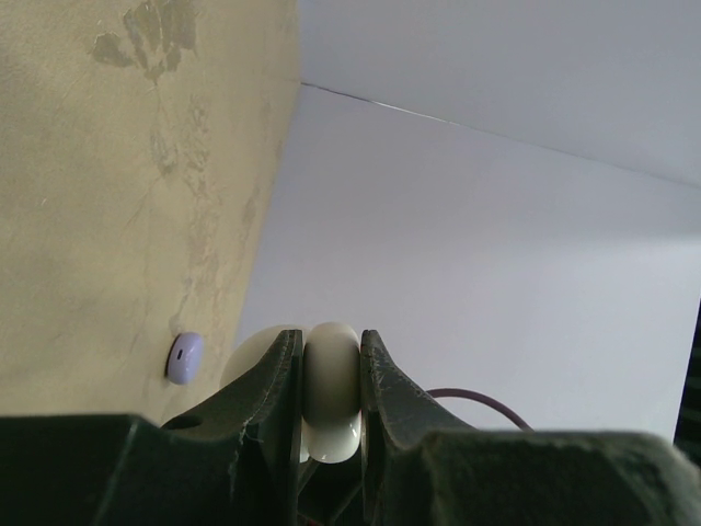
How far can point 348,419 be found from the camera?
0.135 m

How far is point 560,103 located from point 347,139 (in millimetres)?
388

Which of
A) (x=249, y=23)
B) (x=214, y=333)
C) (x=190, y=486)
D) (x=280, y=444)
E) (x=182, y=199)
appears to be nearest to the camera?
(x=190, y=486)

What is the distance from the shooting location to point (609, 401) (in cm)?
83.8

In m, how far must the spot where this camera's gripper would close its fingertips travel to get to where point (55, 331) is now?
0.145

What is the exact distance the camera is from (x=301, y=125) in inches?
32.57

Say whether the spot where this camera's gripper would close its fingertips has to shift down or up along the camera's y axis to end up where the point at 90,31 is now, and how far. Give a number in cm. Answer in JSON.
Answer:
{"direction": "up", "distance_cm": 12.3}

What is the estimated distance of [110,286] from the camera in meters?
0.246

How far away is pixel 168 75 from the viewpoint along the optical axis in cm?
25.5

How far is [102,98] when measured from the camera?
0.195 metres

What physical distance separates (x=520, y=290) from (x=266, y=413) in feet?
2.745

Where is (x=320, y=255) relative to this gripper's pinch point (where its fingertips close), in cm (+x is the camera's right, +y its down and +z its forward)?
(-5.8, -4.5, 64.7)

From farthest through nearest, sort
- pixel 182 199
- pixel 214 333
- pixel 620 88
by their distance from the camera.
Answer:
1. pixel 620 88
2. pixel 214 333
3. pixel 182 199

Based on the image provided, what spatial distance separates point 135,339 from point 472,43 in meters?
0.617

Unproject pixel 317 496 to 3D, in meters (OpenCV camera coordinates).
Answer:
(-0.018, 0.106, 0.196)

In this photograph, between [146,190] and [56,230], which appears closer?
[56,230]

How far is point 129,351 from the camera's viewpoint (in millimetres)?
295

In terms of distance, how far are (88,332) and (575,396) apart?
33.82 inches

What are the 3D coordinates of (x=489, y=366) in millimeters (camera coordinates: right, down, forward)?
(254, 190, 812)

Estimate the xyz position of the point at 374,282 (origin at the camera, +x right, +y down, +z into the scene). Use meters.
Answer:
(0.034, 0.029, 0.802)

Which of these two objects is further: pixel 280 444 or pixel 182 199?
pixel 182 199

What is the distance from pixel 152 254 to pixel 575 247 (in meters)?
0.829

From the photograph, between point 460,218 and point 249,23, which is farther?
point 460,218

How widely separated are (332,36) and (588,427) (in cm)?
85.8

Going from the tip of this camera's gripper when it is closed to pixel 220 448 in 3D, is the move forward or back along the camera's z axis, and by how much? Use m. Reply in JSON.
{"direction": "back", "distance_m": 0.096}

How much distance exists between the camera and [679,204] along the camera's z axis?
36.35 inches

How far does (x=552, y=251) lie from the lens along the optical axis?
0.864 meters
